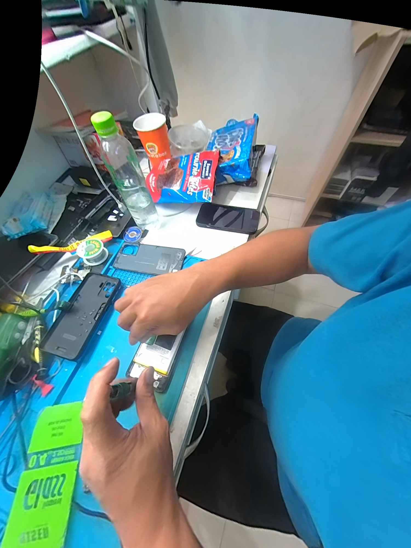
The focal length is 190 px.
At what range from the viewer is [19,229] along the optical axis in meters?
0.425

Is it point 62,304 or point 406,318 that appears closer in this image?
point 406,318

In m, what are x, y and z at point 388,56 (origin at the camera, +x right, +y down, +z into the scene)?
(0.534, -0.638, 0.554)

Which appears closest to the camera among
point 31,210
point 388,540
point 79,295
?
point 388,540

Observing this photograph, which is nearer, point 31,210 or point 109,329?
point 109,329

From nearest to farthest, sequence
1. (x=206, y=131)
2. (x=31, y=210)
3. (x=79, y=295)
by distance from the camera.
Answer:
(x=79, y=295) < (x=31, y=210) < (x=206, y=131)

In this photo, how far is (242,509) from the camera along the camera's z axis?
377mm

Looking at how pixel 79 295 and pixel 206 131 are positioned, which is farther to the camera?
pixel 206 131

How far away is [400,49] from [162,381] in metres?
1.042

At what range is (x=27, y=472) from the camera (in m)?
0.257

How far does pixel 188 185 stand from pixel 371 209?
113.5 cm

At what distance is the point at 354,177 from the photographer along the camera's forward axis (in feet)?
2.792

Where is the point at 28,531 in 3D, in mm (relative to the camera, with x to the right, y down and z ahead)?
(-213, 309, 228)

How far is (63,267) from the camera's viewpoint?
16.93 inches

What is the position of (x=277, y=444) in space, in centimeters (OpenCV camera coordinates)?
(12.3, 29.1, 32.3)

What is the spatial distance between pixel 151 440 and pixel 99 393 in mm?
79

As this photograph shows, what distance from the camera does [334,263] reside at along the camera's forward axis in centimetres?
27.6

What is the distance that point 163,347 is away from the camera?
0.327 metres

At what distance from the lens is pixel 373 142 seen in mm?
735

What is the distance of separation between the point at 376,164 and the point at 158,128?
1.057 m

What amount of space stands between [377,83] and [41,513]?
4.028 feet

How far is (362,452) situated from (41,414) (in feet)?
1.390

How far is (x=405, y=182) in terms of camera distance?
2.647ft
